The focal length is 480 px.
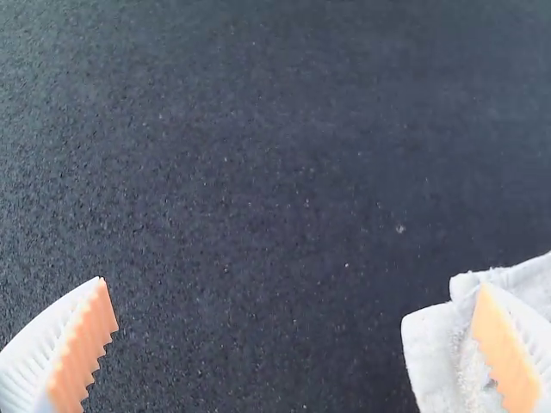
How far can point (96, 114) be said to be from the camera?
0.818ft

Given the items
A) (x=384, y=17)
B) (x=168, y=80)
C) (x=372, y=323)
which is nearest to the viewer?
(x=372, y=323)

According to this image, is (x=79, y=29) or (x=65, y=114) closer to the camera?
(x=65, y=114)

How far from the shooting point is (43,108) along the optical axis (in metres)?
0.247

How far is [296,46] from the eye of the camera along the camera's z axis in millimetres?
287

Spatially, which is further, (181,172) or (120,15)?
(120,15)

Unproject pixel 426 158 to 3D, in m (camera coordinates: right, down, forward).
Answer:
(0.074, -0.032, 0.262)

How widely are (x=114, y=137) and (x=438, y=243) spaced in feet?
0.607

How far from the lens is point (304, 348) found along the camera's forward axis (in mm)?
210

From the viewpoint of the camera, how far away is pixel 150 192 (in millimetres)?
233

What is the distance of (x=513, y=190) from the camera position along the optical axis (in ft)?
0.857

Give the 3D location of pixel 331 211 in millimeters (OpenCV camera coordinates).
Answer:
(18, -2, 241)

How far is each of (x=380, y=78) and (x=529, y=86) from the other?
125 mm

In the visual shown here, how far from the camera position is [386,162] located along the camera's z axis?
257 millimetres

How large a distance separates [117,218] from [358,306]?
12.7 cm

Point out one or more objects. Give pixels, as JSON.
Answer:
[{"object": "towel", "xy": [435, 348]}]

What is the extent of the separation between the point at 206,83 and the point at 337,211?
108 mm

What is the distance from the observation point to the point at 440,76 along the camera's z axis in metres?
0.293
